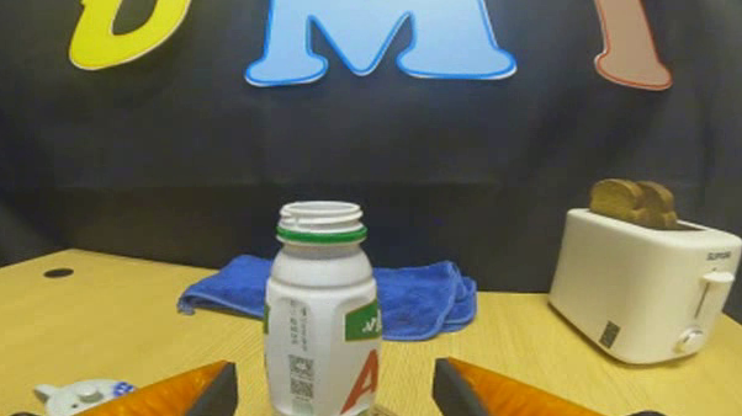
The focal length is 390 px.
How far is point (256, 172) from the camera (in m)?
0.569
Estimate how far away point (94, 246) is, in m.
0.612
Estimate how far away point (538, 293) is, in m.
0.501
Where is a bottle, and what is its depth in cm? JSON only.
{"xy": [319, 328], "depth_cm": 18.7}
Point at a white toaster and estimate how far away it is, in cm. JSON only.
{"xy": [639, 284], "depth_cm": 26.0}
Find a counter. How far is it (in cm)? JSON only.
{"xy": [96, 303], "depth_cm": 45.5}
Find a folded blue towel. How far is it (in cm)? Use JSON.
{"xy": [404, 291], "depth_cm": 42.5}
